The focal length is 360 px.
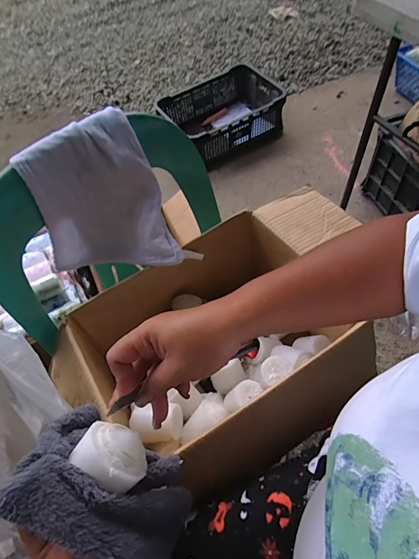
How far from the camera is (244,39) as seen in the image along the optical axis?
221.4 cm

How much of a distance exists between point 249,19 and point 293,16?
0.29 m

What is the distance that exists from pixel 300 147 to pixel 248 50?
0.92m

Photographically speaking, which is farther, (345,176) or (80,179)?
(345,176)

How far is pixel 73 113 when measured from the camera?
2.01m

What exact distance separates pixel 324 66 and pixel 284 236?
6.343 feet

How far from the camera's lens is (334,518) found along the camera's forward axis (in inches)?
9.05

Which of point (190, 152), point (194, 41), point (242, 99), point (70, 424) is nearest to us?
point (70, 424)

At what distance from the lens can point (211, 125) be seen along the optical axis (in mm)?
1839

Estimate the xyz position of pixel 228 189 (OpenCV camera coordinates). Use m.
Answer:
(0.082, -0.393, 1.568)

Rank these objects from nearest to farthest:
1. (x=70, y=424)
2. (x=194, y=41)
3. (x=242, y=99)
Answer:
(x=70, y=424)
(x=242, y=99)
(x=194, y=41)

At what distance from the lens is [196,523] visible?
0.42m

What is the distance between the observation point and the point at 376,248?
31.6cm

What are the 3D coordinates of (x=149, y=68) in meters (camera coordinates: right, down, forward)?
(-0.367, -1.282, 2.178)

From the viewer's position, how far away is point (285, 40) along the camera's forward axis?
217.4 cm

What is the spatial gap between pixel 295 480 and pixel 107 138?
1.721 feet

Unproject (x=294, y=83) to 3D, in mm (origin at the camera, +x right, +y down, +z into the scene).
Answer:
(473, -1095, 1998)

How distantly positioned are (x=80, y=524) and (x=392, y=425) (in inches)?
8.68

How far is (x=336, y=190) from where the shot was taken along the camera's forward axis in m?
1.51

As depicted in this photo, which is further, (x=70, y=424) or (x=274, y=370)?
(x=274, y=370)

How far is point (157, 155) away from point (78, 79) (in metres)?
1.97

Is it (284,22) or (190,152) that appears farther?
(284,22)

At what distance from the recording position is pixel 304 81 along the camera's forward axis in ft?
6.56
